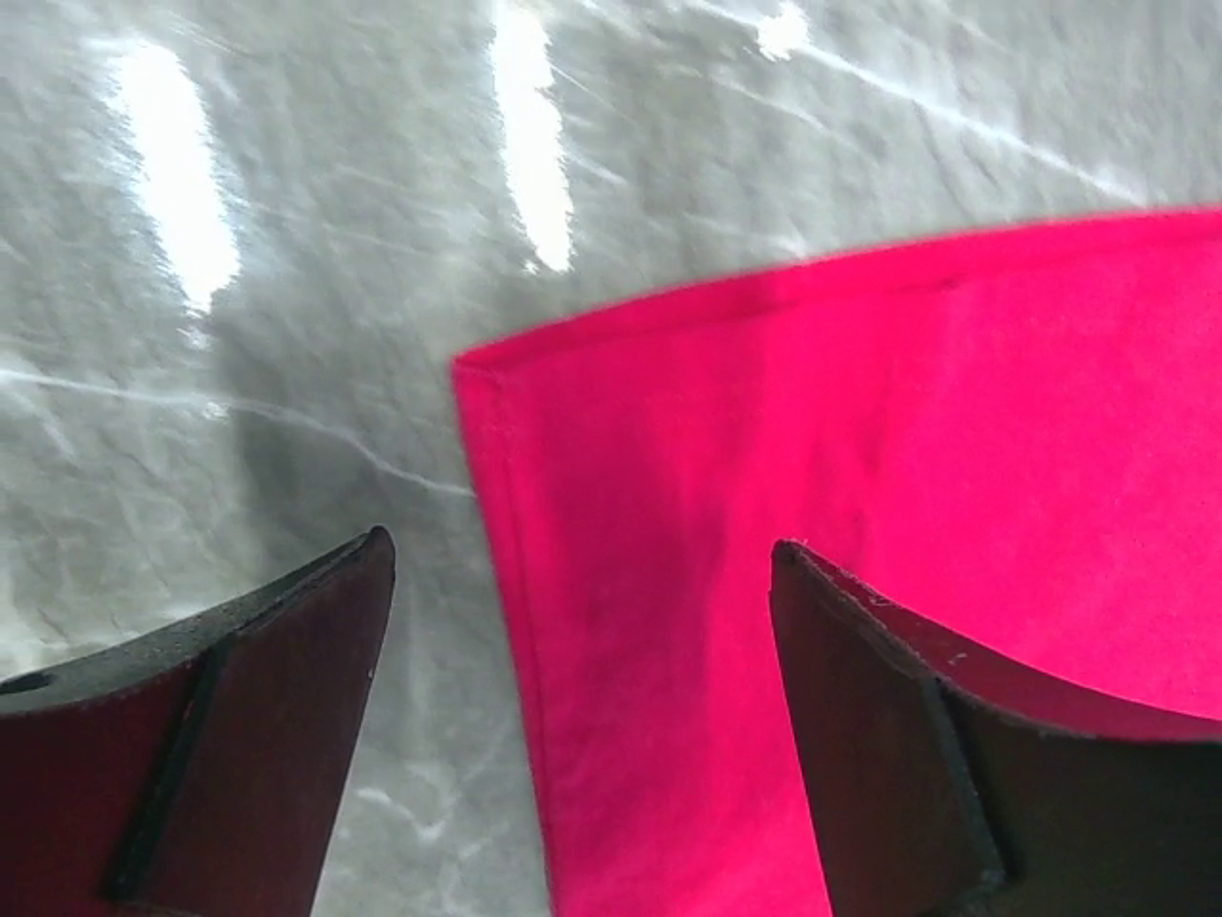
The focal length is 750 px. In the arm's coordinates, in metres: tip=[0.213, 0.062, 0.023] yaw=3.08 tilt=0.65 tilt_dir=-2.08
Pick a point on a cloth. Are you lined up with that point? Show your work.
Cloth: pixel (978, 419)
Spot straight below the gripper: (559, 522)
Error right in the image ~ 0.106 m
Error up in the image ~ 0.018 m
Image right, in the arm's axes = (cos(yaw), sin(yaw)) = (cos(3.08), sin(3.08)) = (-0.998, 0.062)
Image up, in the arm's axes = (-sin(yaw), cos(yaw)) = (-0.062, -0.998)
Move = error right * image right + error up * image up = 0.106 * (-0.998, 0.062) + 0.018 * (-0.062, -0.998) = (-0.107, -0.011) m
New position = tip + move = (0.213, 0.062) + (-0.107, -0.011) = (0.106, 0.051) m
Distance to move = sqrt((-0.107)**2 + (-0.011)**2) = 0.108 m
Lined up (within 0.02 m)? 0.108 >= 0.02, so no
